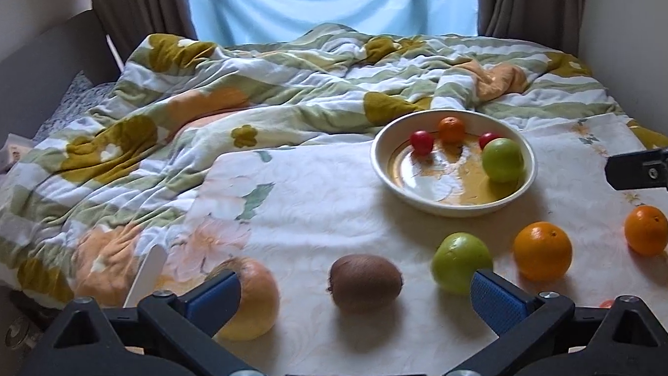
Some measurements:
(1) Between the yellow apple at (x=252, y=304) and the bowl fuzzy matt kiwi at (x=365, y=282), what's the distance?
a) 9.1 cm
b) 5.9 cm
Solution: a
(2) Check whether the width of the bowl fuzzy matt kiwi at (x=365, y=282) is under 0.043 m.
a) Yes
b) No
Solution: b
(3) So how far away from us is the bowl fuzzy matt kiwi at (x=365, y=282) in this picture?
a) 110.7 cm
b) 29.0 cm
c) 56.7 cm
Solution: b
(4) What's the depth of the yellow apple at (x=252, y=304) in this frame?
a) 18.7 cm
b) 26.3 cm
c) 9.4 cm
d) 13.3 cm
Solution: b
